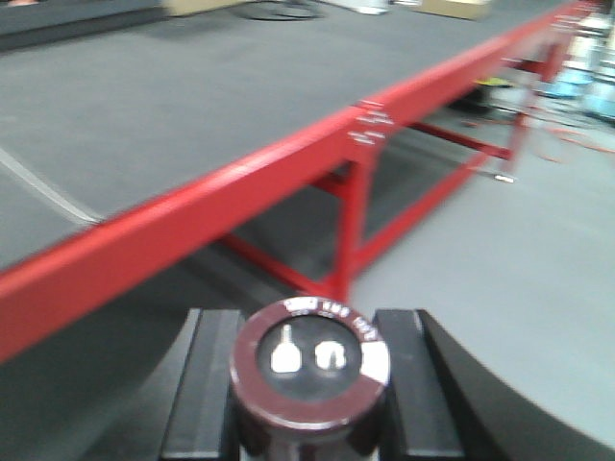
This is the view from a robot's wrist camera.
Give me the direct distance from the surface at (399,430) to the surface at (394,103).
Options: 103.8 cm | 173.2 cm | 289.0 cm | 482.2 cm
Answer: 103.8 cm
Give me the direct distance from the surface at (94,54) to the surface at (217,82).
Options: 73.9 cm | 34.1 cm
Answer: 34.1 cm
Give me the direct distance from the surface at (235,181) to the surface at (437,232).
Options: 337.9 cm | 207.1 cm | 77.8 cm | 126.9 cm
Answer: 126.9 cm
Work out how far the surface at (94,54) is from the camera's viewpoint.
Options: 77.6 cm | 114.5 cm | 169.1 cm
Answer: 114.5 cm
Of the surface at (394,103) and the surface at (399,430), which one is farther from the camera?
Options: the surface at (394,103) | the surface at (399,430)
Answer: the surface at (394,103)
What distance separates the surface at (217,82) from the camera?
Options: 105.2 cm | 65.8 cm | 25.7 cm | 41.1 cm
Answer: 105.2 cm
Could you estimate how far the surface at (437,232) is from the camera?
Options: 184.5 cm | 359.2 cm
Answer: 184.5 cm
